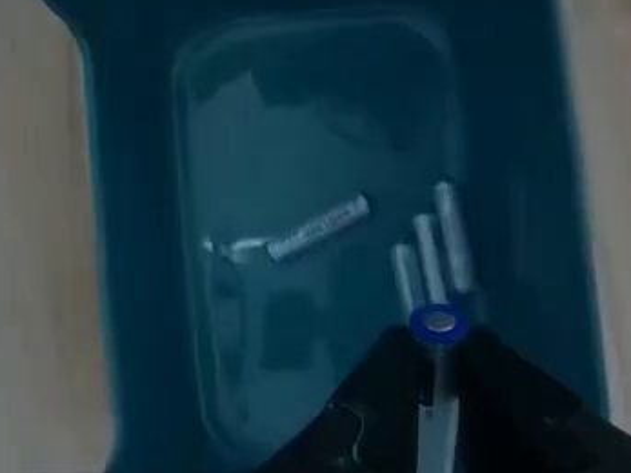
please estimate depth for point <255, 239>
9 in

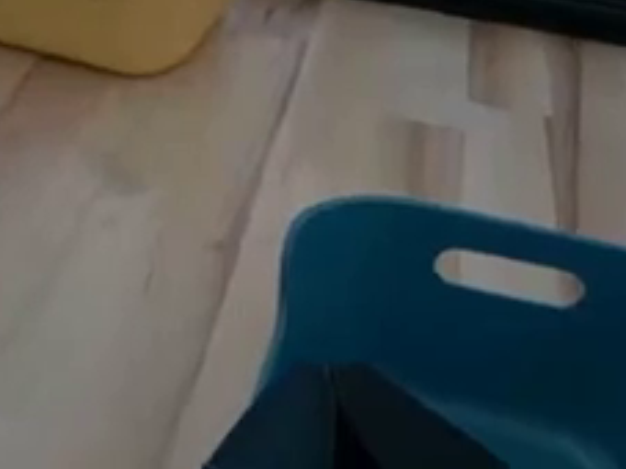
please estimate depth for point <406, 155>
18 in

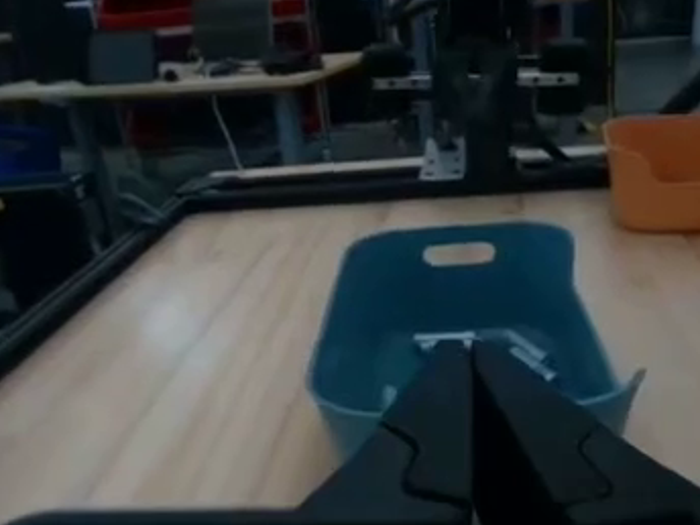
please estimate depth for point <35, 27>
156 in

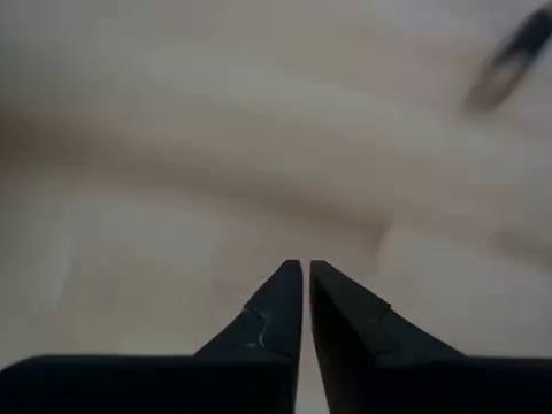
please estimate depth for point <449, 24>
7 in

